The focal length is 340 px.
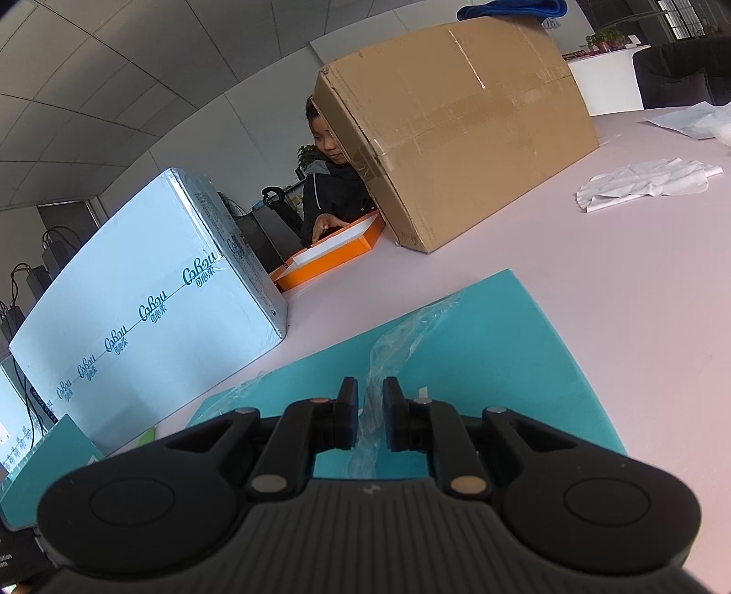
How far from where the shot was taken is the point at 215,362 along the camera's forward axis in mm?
401

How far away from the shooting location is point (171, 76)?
2.058 metres

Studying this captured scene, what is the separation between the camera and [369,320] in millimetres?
338

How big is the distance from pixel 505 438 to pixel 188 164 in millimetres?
4119

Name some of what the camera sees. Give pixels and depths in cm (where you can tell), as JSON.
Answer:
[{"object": "tabletop", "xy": [594, 274], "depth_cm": 19.9}, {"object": "teal box", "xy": [494, 334]}, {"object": "plastic wrap", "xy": [389, 347]}]

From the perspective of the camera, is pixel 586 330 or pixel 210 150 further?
pixel 210 150

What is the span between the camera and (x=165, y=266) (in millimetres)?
353

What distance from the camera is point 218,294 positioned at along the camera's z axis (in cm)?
37.7

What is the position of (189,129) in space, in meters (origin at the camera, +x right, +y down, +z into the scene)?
(-2.041, -1.983, 3.112)

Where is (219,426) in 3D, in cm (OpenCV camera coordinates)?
(-3.9, 3.2, 7.9)

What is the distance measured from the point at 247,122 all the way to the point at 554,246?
3.838 m

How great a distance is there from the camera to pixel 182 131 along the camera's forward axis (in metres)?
3.101

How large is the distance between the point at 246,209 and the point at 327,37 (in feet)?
7.251

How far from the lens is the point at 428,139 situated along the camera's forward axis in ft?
1.189

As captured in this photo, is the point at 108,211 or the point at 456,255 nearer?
the point at 456,255

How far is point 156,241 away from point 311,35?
375.6 cm

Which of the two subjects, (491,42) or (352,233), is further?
(352,233)

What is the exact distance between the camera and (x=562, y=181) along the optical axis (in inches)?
15.09
